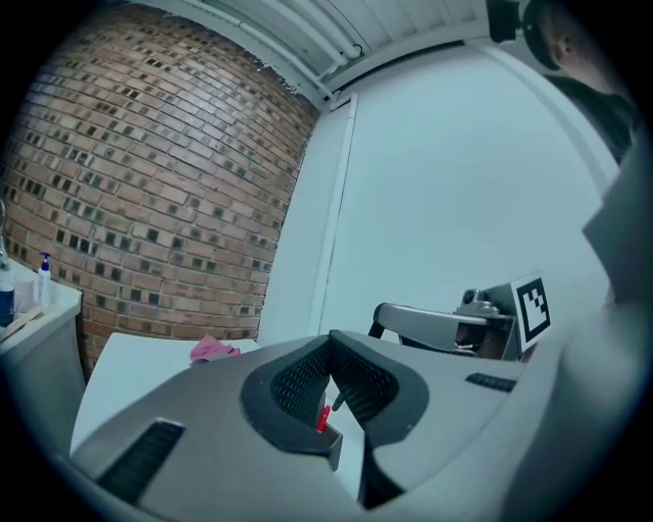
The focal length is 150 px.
Looking through the camera, the surface at (243,272) is about 698 mm away.
The depth gap between the surface at (346,354) and the farther surface at (325,186) is 612 mm.
The camera is separated from the surface at (386,320) by 139 mm.
The camera depth at the surface at (256,296) is 750 mm.
The distance between the lens and the surface at (422,194) is 404 mm.
The distance between the camera and the surface at (245,306) comes out to 704 mm.
The surface at (346,354) and the surface at (245,306) sit about 770 mm from each other.
